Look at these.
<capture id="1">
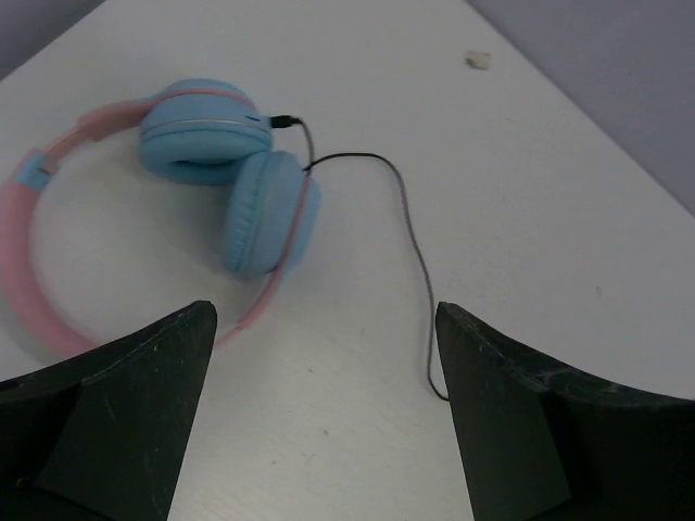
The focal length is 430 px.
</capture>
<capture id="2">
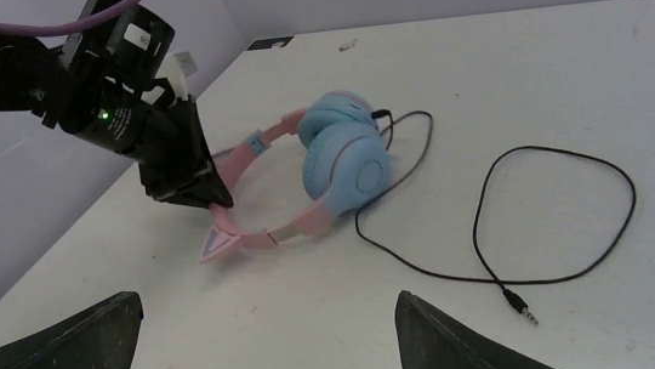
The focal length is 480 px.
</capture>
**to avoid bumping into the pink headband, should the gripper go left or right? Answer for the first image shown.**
right

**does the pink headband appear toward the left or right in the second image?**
left

